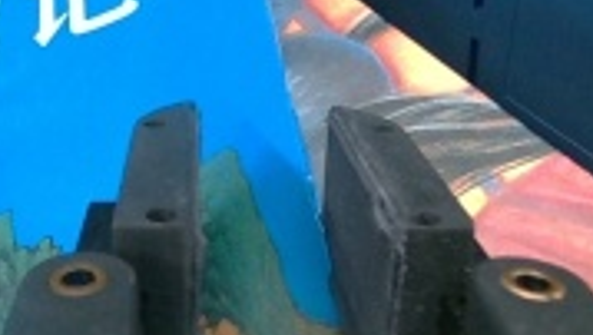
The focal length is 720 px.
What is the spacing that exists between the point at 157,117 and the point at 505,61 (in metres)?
0.119

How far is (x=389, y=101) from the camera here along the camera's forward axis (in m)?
0.156

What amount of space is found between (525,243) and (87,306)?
0.095 m

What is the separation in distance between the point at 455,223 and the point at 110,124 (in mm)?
64

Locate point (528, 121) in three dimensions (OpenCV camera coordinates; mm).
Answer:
(59, -12, 195)

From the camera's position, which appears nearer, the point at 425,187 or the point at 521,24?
the point at 425,187

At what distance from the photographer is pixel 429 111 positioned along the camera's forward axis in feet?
0.503

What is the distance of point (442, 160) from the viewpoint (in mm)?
147

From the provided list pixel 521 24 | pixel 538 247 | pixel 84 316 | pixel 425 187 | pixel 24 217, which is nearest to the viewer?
pixel 84 316

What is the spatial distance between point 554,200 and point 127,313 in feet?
0.328

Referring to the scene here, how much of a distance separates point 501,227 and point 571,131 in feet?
0.181

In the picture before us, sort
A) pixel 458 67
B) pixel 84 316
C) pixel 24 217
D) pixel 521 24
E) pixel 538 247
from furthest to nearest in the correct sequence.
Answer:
pixel 458 67 → pixel 521 24 → pixel 538 247 → pixel 24 217 → pixel 84 316

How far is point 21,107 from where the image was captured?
12.8cm

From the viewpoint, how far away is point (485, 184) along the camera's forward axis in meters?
0.143

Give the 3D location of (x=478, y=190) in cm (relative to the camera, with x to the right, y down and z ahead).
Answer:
(3.4, 0.4, 14.3)

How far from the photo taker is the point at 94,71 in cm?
12.8

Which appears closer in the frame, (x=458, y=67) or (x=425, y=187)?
(x=425, y=187)

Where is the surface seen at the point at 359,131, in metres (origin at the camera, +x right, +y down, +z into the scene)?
(0.008, -0.005, 0.093)

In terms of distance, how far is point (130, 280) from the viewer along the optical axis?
64 millimetres

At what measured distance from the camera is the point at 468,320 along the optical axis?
0.236 feet

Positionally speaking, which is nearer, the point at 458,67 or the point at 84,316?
the point at 84,316

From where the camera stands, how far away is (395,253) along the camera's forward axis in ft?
0.243
